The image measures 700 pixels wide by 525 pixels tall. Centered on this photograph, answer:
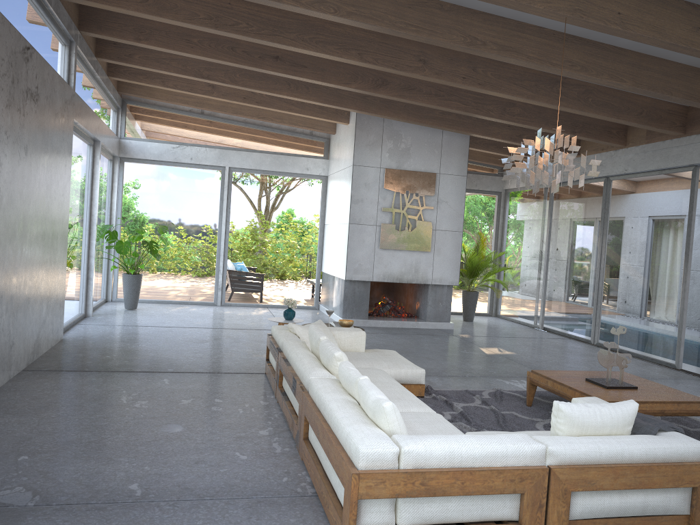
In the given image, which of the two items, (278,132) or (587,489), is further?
(278,132)

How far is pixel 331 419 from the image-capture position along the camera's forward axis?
3.28 metres

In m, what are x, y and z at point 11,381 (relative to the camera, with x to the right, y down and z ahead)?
(-2.99, 1.05, 5.36)

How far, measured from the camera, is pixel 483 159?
1228cm

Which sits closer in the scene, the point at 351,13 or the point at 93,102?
the point at 351,13

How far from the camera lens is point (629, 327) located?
360 inches

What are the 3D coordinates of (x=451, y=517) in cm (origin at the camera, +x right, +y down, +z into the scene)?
(47, 119, 283)

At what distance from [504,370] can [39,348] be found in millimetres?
5232

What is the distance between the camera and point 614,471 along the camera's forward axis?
300 cm

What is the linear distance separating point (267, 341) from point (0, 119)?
3089mm

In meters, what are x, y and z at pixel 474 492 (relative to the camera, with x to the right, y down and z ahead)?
(0.58, 1.07, 2.83)

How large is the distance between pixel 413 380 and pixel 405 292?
244 inches

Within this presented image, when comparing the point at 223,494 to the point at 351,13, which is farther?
the point at 351,13

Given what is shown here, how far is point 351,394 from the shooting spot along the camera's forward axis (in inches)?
143

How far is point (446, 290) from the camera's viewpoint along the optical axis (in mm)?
10690

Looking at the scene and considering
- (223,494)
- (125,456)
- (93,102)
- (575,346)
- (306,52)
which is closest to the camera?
(223,494)

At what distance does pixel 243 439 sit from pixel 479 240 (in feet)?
31.4

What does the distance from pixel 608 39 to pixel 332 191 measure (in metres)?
6.14

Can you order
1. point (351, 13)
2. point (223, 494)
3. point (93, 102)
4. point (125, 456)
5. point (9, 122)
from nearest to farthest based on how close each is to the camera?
1. point (223, 494)
2. point (125, 456)
3. point (9, 122)
4. point (351, 13)
5. point (93, 102)

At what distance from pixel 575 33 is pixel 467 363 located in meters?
3.96

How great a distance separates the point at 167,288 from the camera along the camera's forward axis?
11.5 metres

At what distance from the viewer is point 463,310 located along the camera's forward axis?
1191 cm

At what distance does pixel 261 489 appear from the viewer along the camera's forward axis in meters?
3.44
